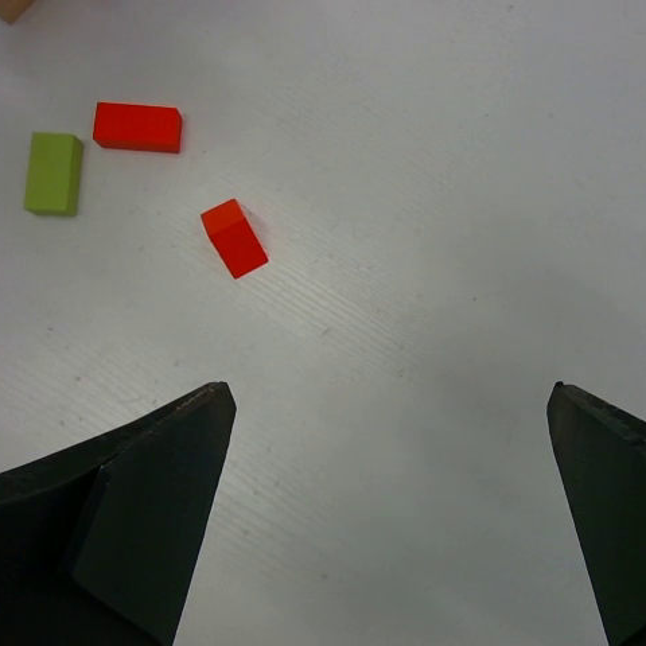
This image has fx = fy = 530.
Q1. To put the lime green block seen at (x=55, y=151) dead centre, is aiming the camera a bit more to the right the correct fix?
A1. no

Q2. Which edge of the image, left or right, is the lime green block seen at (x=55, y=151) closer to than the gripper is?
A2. left

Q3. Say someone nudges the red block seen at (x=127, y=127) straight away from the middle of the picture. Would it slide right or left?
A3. left

